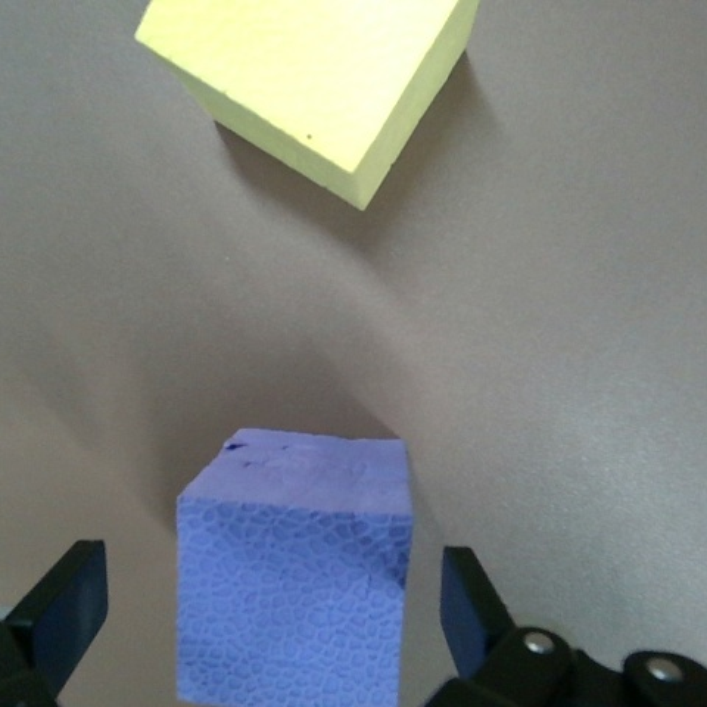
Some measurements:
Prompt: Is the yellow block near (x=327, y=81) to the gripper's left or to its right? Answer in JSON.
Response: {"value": "right"}

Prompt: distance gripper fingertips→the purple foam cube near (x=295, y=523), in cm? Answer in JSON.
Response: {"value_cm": 3.2}

